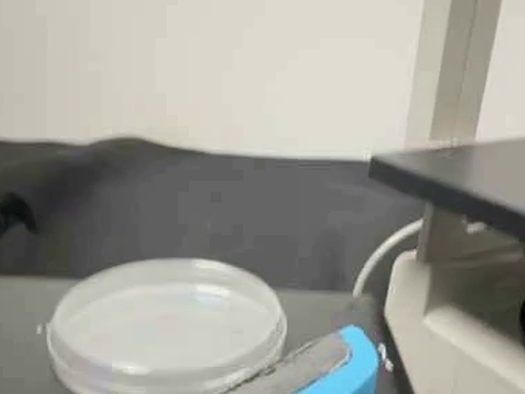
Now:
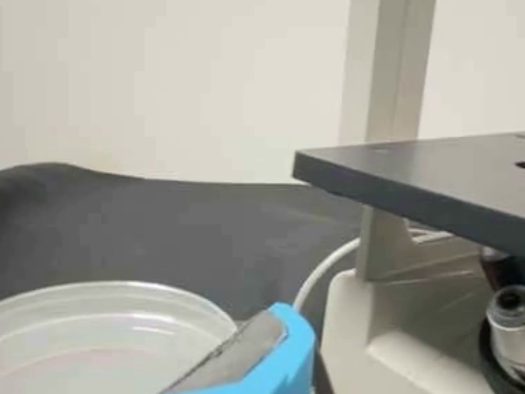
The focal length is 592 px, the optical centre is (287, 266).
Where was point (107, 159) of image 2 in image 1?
[176, 134]
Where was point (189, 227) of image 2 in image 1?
[255, 203]
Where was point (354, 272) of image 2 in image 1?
[415, 255]
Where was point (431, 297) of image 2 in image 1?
[481, 278]
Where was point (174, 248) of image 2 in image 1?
[243, 222]
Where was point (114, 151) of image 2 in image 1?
[183, 126]
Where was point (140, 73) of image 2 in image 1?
[209, 52]
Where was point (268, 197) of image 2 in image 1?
[329, 175]
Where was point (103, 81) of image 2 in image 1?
[175, 59]
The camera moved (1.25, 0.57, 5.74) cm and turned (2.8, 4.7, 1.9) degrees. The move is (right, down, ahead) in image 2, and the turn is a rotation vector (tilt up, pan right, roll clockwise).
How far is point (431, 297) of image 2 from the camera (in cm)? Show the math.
Match in image 1: (481, 278)
Lens distortion: small
Without the rotation = (481, 278) rotated by (-2.8, -4.7, -1.9) degrees = (430, 301)
Shift in y = 301 − 297 = 4 px, too small to triangulate
Depth by eye ≈ 29.6 cm
